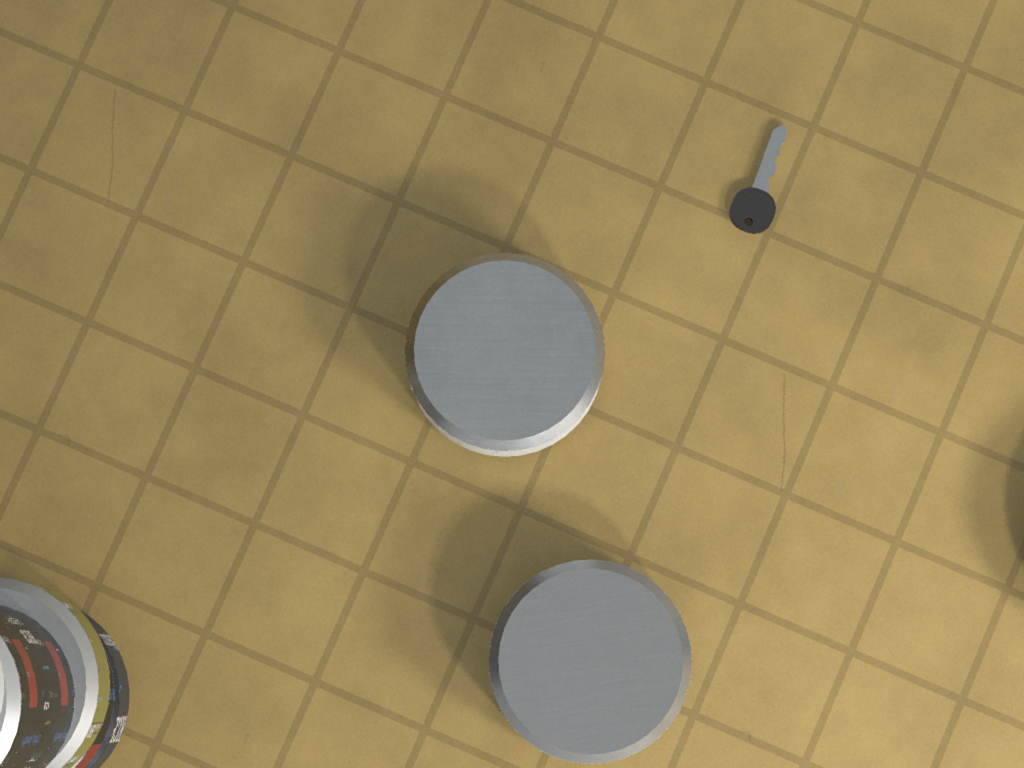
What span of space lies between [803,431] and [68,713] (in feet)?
1.119

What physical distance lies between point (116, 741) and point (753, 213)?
35.8 centimetres

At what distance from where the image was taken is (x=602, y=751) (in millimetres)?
1001

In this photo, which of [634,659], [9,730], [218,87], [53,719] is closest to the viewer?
[9,730]

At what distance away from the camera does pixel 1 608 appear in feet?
2.970

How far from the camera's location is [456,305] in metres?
1.024

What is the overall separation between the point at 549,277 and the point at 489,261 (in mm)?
26

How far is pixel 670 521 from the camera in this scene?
104.7 cm

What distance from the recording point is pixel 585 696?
3.293 ft

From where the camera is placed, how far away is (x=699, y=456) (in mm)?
1051

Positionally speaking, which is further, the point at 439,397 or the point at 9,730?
the point at 439,397

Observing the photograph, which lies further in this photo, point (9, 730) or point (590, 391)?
point (590, 391)

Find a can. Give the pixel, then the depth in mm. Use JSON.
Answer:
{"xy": [504, 354], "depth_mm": 1021}

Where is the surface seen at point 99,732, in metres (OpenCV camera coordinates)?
(-0.167, 0.141, 0.979)

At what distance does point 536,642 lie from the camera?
100.6 cm

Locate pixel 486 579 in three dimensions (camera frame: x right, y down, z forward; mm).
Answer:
(-11, 85, 1045)

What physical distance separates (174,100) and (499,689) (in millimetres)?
299

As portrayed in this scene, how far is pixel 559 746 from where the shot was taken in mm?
1001
